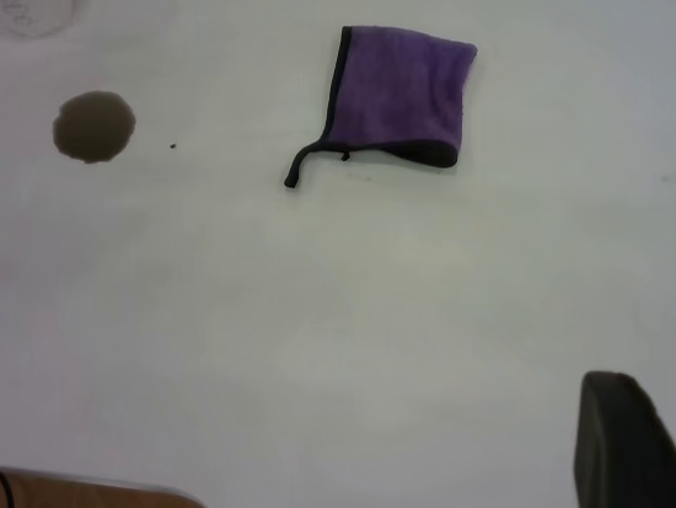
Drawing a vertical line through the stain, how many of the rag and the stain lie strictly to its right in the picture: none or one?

One

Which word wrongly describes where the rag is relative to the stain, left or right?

Left

